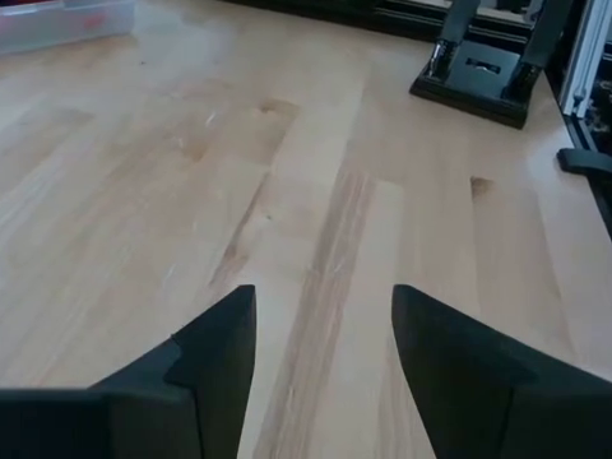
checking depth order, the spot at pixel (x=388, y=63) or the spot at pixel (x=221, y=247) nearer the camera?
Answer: I'd say the spot at pixel (x=221, y=247).
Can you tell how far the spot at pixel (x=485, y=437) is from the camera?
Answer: Depth: 2.6 inches.
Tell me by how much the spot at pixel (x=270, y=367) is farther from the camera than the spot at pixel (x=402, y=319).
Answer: Something like 3.3 inches.
